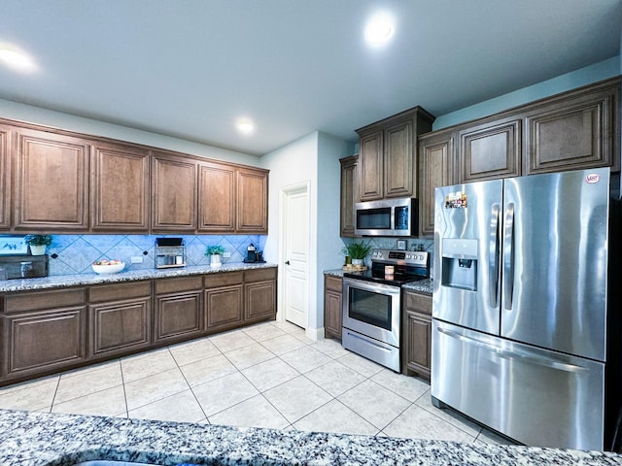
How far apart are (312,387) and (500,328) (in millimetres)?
1637

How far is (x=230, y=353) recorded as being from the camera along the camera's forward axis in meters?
3.20

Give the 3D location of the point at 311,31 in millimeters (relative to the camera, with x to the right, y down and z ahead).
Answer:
(3, -1392, 1872)

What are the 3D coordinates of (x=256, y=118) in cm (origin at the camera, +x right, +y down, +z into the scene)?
(-66, -138, 327)

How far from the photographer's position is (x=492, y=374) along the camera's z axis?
6.32 ft

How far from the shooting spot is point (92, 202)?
121 inches

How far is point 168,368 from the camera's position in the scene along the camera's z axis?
285cm

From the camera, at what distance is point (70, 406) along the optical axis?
2205mm

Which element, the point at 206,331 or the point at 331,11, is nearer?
the point at 331,11

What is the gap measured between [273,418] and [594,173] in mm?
2673

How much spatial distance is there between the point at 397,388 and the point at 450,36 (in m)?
2.89

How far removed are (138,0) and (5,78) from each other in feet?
6.20

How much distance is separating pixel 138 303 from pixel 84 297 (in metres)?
0.50

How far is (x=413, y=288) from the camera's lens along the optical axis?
262 cm

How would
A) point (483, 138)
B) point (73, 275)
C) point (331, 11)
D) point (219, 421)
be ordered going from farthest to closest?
point (73, 275) > point (483, 138) > point (219, 421) > point (331, 11)

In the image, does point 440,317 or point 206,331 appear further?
point 206,331

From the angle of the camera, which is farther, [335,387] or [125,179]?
[125,179]

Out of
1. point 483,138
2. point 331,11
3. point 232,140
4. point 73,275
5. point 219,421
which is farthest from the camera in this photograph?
point 232,140

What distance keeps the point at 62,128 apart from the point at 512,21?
431 cm

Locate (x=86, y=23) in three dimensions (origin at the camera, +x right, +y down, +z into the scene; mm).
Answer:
(-1506, -1408, 1823)

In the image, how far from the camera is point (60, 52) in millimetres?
2105

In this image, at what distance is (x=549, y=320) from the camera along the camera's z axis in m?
1.70

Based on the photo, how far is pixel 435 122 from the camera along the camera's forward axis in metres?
3.21
